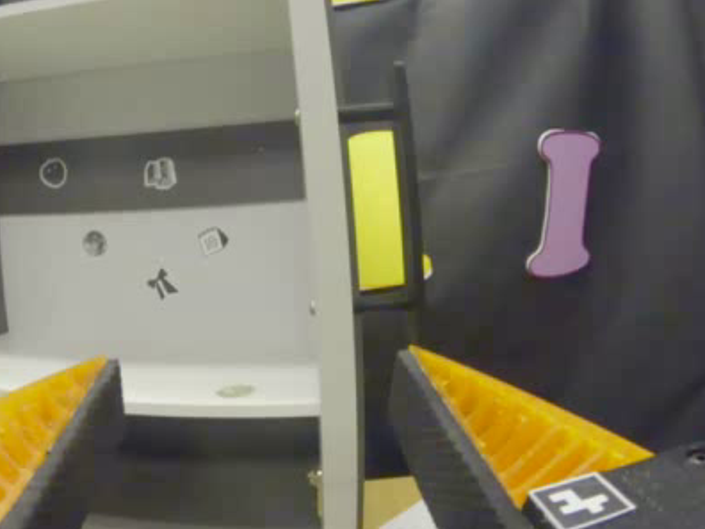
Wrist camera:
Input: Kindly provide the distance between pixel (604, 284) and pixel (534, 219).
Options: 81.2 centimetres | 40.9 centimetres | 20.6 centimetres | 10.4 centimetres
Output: 20.6 centimetres
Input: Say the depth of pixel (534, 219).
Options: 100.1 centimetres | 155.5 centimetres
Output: 100.1 centimetres
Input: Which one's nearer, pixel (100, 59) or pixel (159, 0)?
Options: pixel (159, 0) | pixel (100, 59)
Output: pixel (159, 0)
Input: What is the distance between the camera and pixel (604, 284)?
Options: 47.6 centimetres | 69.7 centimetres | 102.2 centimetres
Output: 102.2 centimetres
